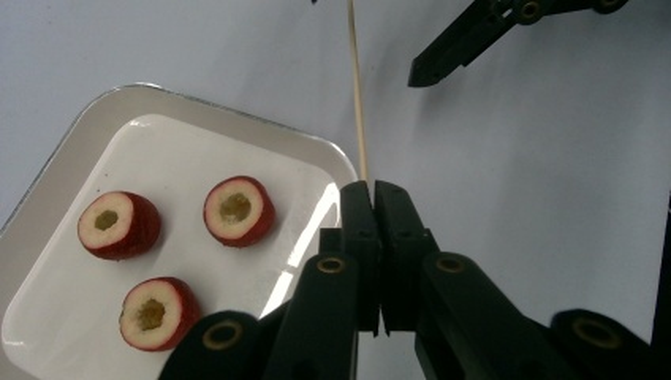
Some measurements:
The way the white tray near (154, 144) must go, vertically in the frame, to land at the red fruit slice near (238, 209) is down.
to get centred horizontally in the frame, the white tray near (154, 144) needs to go right.
